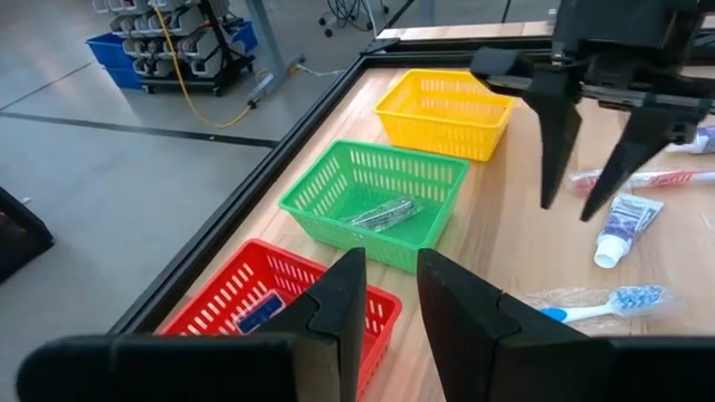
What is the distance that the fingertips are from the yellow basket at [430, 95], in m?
Looks like 0.43 meters.
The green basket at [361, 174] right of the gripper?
no
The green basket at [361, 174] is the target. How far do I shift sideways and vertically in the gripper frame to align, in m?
The gripper should go 0.01 meters to the left and 0.05 meters down.
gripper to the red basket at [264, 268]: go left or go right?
Hmm, left.
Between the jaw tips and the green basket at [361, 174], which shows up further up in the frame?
In the frame, the green basket at [361, 174] appears further up.
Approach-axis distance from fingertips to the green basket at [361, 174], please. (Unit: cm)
I'd say 30 centimeters.
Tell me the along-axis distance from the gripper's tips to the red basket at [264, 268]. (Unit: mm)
That'd be 186 millimeters.
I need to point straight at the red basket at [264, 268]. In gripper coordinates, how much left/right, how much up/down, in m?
Aligning the claw with the red basket at [264, 268] in gripper coordinates takes 0.10 meters to the left and 0.11 meters down.
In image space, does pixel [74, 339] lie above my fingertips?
No.
